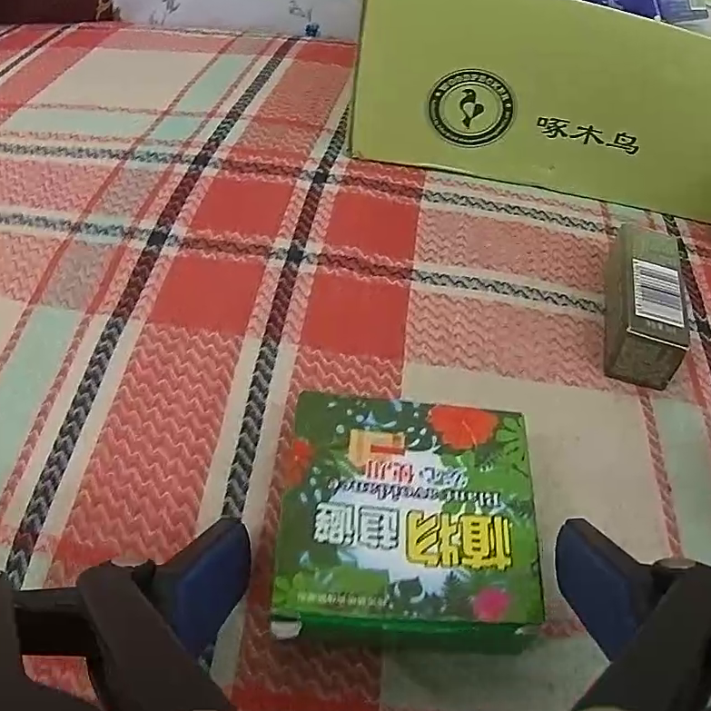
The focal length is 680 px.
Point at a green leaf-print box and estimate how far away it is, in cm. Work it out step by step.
Location: (409, 528)
Edge pixels: (281, 513), (536, 528)
Apparent size = √((536 − 281)² + (528 − 513)²) = 255 px
Actual size ≈ 5.6 cm
Distance from the camera = focal length × actual size / apparent size = 680 × 5.6 / 255 = 14.9 cm
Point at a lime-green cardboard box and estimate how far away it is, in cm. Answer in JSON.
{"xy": [479, 77], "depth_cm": 24.4}
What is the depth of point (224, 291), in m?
0.22
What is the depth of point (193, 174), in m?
0.26
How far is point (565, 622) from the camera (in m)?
0.16
